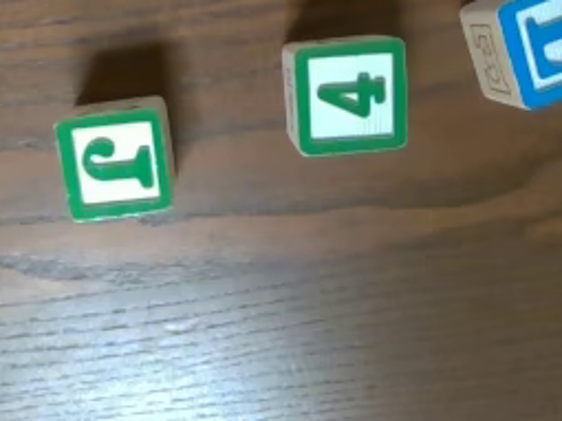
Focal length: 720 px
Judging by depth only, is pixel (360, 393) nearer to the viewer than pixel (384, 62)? No
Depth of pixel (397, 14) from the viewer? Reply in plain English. The camera is separated from pixel (397, 14) by 228 mm.
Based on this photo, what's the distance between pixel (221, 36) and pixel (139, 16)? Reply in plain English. Pixel (221, 36) and pixel (139, 16) are 26 mm apart.
